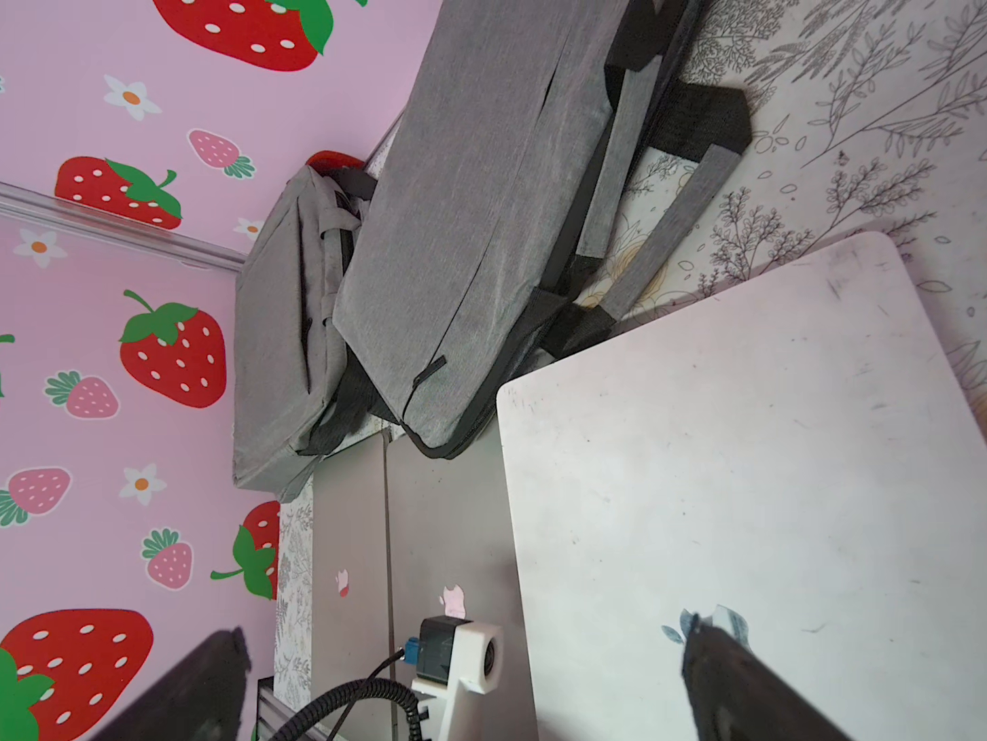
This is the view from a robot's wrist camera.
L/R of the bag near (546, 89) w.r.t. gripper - Right.
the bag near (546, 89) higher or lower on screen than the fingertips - Higher.
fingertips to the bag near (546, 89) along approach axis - 12.7 inches.
